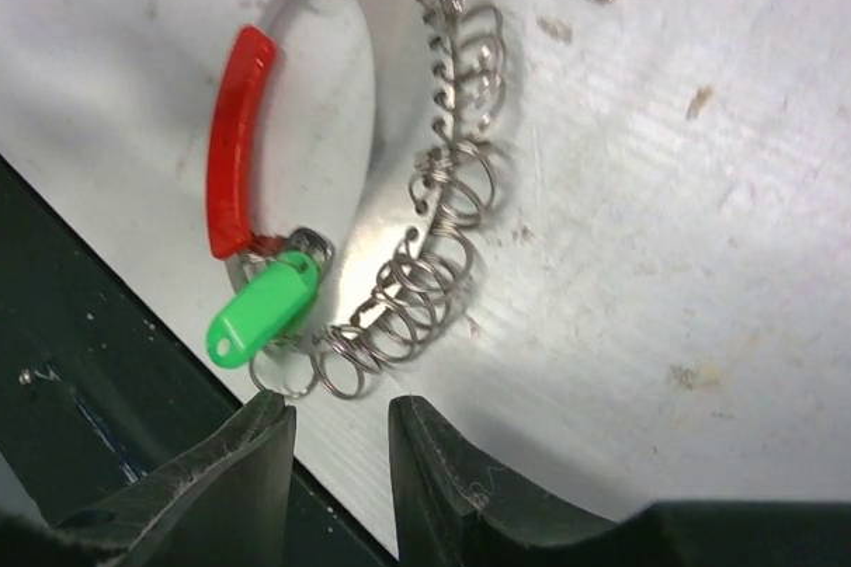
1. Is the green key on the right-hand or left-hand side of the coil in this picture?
left
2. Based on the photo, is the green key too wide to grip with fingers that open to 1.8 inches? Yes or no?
No.
